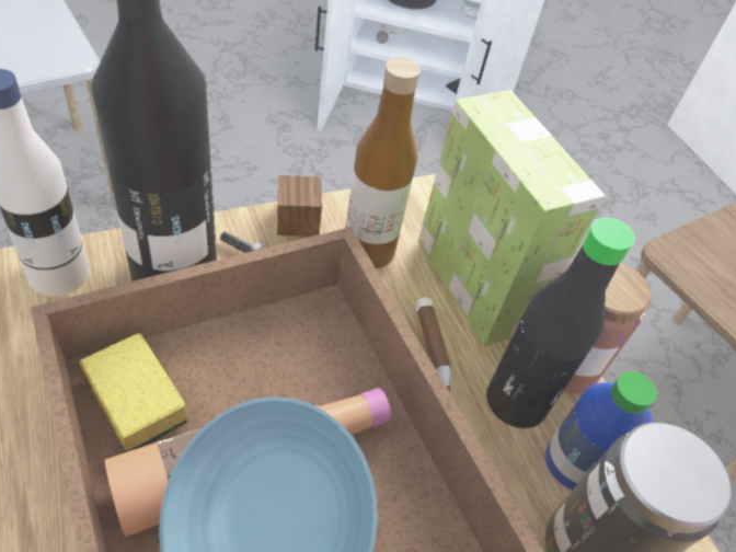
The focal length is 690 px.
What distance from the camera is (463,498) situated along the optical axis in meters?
0.57

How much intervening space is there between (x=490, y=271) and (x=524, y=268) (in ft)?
0.15

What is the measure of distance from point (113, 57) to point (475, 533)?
0.47m

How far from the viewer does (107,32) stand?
8.112ft

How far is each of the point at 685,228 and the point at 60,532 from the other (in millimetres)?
1325

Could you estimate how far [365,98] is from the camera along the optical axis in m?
2.40

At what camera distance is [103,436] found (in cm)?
58.6

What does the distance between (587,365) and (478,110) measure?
252 mm

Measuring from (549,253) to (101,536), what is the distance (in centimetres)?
43.1

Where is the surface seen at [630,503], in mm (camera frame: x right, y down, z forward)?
(171, 148, 460)

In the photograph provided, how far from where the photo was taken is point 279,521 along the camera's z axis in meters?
0.50

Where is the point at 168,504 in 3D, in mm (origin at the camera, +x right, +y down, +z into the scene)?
(-147, 168, 502)

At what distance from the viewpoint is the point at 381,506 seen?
57.9 cm

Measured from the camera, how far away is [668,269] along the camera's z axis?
137.7 cm

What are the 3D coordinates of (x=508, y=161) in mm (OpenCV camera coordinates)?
(119, -97, 592)

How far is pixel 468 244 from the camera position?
2.239 ft

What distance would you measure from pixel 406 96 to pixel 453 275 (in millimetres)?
205

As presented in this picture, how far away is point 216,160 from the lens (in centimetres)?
210.2
